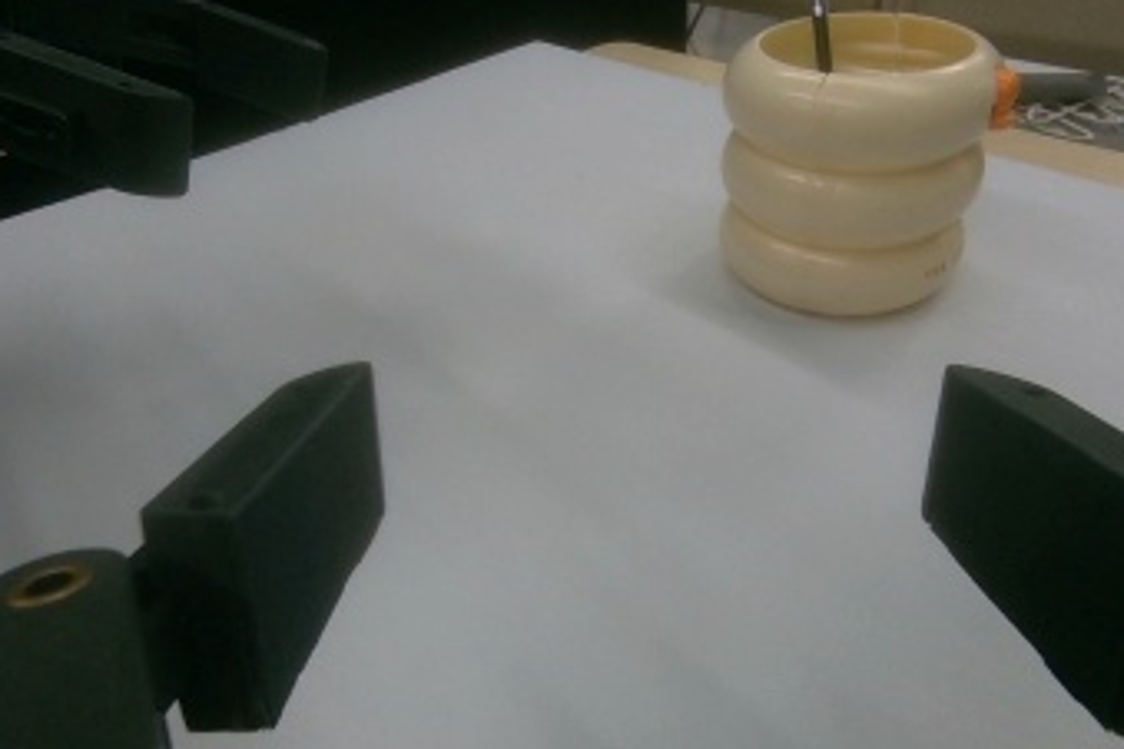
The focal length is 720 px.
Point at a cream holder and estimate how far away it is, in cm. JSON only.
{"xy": [853, 150], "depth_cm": 24.8}
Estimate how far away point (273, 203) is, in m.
0.422
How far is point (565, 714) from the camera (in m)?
0.183
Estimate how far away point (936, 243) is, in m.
0.278
